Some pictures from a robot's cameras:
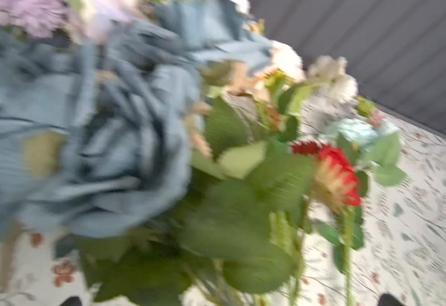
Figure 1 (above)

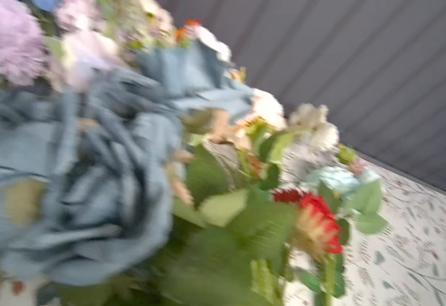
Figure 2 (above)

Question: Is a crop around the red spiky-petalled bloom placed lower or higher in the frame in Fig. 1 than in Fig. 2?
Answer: Higher

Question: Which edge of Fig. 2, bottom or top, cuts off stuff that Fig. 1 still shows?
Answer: Bottom

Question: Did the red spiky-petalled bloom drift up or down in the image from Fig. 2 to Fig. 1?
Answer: Up

